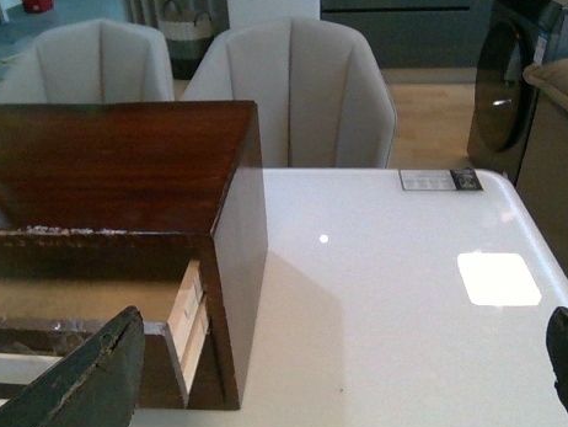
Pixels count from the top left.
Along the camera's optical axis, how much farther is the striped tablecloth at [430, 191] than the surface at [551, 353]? no striped tablecloth in this image
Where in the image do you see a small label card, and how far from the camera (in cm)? [439, 179], 84.1 centimeters
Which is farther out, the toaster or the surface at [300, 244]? not visible
